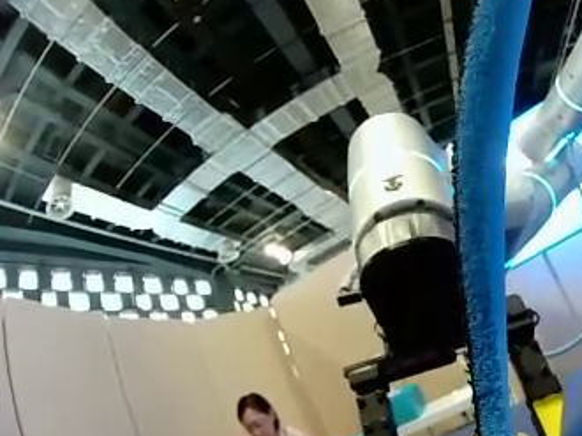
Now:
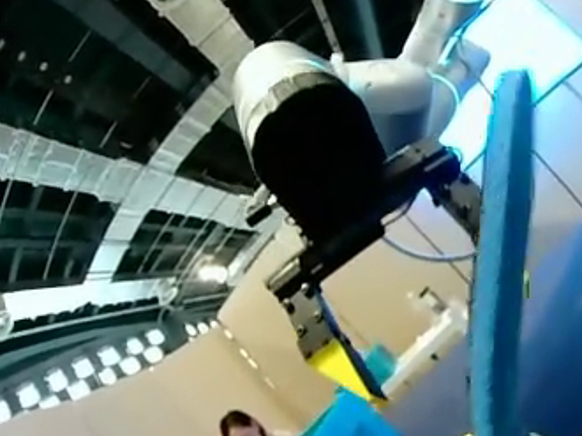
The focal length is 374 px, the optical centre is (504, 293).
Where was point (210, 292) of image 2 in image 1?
[269, 268]
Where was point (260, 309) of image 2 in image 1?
[312, 306]
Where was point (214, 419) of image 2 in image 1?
[234, 393]
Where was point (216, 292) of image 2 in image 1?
[274, 270]
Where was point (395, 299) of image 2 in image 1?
hidden
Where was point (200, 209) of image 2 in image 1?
[285, 189]
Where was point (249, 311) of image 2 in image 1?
[301, 304]
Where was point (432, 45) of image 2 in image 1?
[545, 139]
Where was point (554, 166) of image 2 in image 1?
out of view
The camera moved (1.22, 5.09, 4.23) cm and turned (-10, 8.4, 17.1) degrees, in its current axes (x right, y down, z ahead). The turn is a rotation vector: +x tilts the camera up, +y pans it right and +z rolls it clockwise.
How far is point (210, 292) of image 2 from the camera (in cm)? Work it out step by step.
In image 1: (269, 268)
Lens distortion: too large to triangulate
Depth by eye ≈ 574.6 cm
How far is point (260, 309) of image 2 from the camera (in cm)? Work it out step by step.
In image 1: (312, 306)
Lens distortion: too large to triangulate
Depth by eye ≈ 216.4 cm
